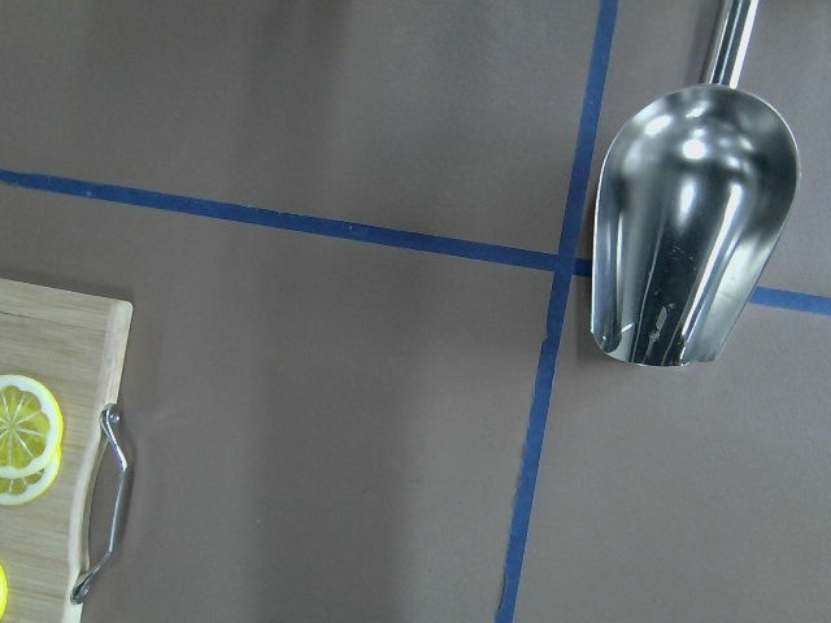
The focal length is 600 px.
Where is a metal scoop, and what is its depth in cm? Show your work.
Position in the image: (699, 174)
Opposite edges: (608, 153), (787, 212)
Size in the image = √((787 − 608)² + (212 − 153)²) = 188 px
Actual size ≈ 9.5 cm
Distance = focal length × actual size / size in the image = 600 × 9.5 / 188 = 30.3 cm
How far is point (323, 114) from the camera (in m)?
0.354
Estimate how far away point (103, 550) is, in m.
0.359
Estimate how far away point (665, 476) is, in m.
0.340
